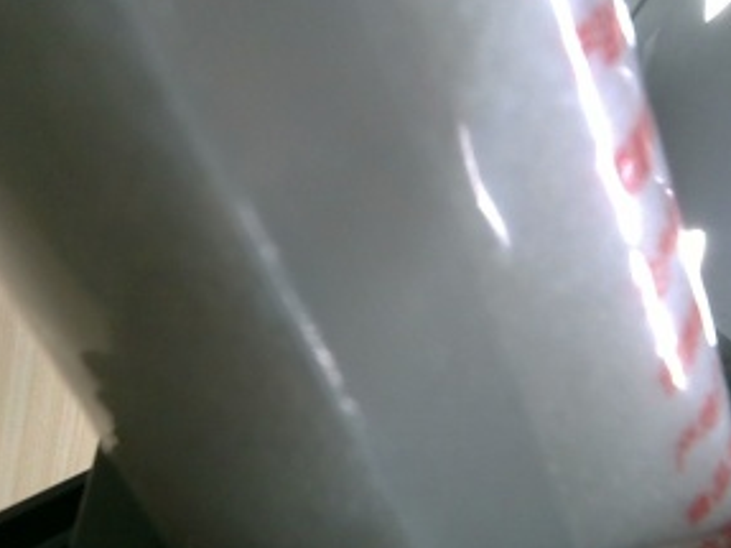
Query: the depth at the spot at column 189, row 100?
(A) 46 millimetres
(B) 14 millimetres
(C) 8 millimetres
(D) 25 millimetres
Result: (A) 46 millimetres
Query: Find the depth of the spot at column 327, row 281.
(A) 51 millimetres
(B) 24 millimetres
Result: (A) 51 millimetres
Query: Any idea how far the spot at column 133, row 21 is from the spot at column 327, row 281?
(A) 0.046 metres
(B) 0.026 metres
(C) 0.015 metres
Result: (B) 0.026 metres
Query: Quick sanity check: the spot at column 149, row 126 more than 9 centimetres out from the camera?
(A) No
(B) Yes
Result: (A) No
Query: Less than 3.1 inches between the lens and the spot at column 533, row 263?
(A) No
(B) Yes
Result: (B) Yes
